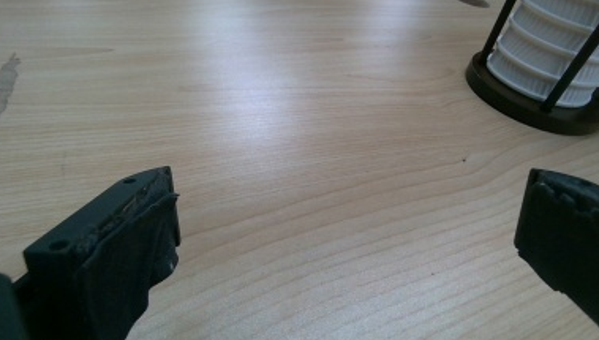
Distance of the spot at pixel (111, 71) from the lens, in centimeters? Use a full sentence.
=> From where the picture was taken, the spot at pixel (111, 71) is about 21.3 cm away.
Has the spot at pixel (523, 135) got more than 10 cm of space between it and the camera? True or false?
=> true
Of the two, the spot at pixel (253, 329) and the spot at pixel (580, 78), which one is farther back? Use a full sentence.
=> Of the spot at pixel (253, 329) and the spot at pixel (580, 78), the one sitting further away is the spot at pixel (580, 78).
I want to know how far the spot at pixel (361, 109) is from the camera. Answer in centimeters. Use a full sentence.
=> The camera is separated from the spot at pixel (361, 109) by 22.0 cm.
depth from camera for the spot at pixel (266, 255)
Answer in centimeters. Use a full sentence.
=> Seen from the camera, the spot at pixel (266, 255) lies at a depth of 13.5 cm.
How far apart, point to point, are the spot at pixel (580, 78) and the spot at pixel (236, 331), in centimeters? Reply in plain English.
=> Straight-line distance, the spot at pixel (580, 78) to the spot at pixel (236, 331): 25.9 cm.
